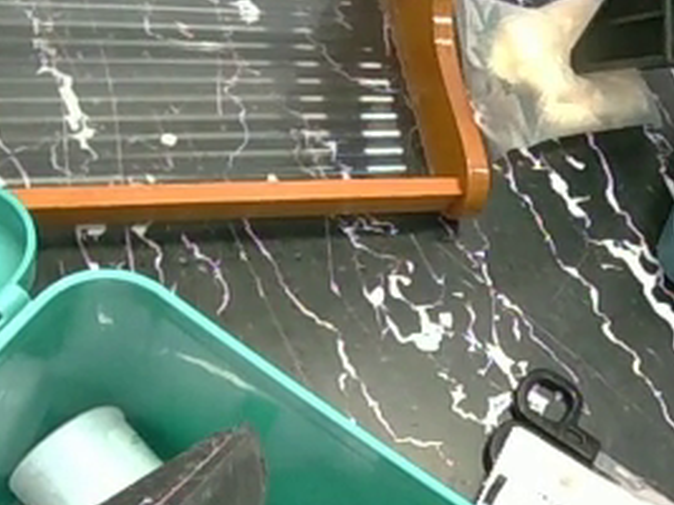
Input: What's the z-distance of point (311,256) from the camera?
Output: 46cm
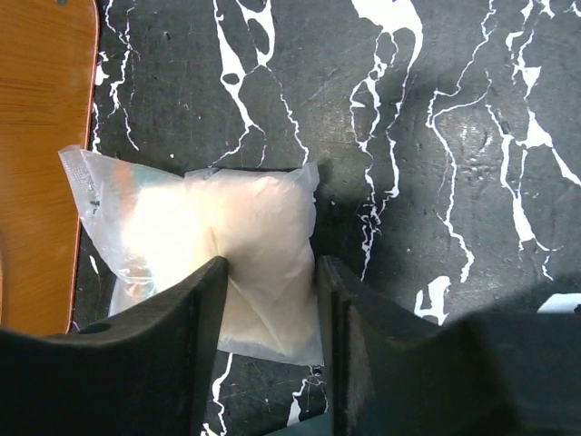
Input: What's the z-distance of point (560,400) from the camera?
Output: 3cm
